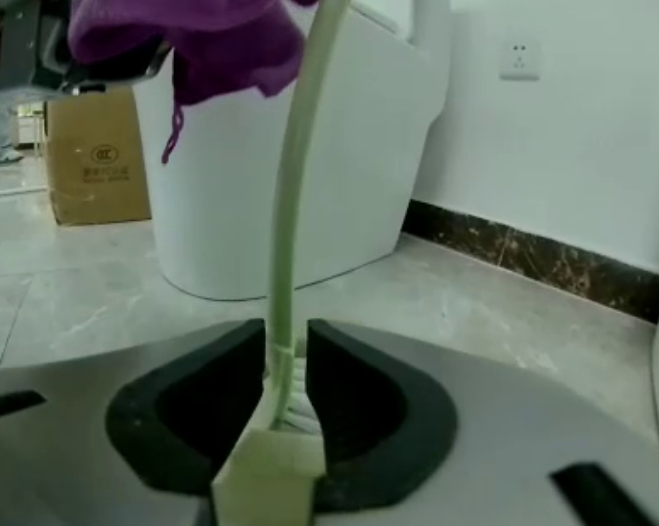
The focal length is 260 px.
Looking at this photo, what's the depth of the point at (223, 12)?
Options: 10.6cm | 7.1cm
7.1cm
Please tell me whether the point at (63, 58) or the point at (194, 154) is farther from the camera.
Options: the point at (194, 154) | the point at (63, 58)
the point at (194, 154)
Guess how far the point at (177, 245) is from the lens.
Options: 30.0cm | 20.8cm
30.0cm
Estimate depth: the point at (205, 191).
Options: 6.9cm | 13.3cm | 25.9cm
25.9cm
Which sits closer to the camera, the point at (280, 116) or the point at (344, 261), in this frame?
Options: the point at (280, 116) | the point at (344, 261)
the point at (280, 116)
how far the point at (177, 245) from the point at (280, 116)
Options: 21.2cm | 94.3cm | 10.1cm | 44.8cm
21.2cm
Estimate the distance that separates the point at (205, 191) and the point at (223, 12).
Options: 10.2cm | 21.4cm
21.4cm
